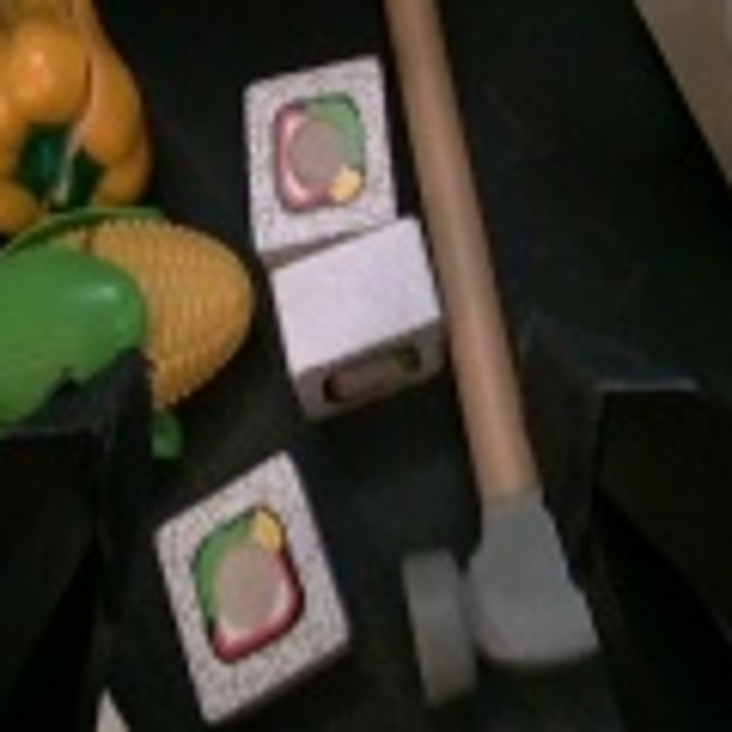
Operator: Work out how far the point at x=259, y=619 is from the camera's viewpoint.
Robot: 0.230 m
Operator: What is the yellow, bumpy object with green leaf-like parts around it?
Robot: A toy ear of corn
Operator: Tell me the distance from the viewpoint to the toy hammer @ x=460, y=228.
Robot: 0.252 m
Operator: Compute the depth of the point at x=637, y=619 in camera coordinates.
Robot: 0.121 m
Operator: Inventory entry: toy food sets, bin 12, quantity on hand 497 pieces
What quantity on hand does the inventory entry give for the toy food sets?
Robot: 497 pieces
Operator: Guess how far the point at x=344, y=118 is from the lens.
Robot: 0.254 m
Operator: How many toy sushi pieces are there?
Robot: Three
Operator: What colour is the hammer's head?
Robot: Grey
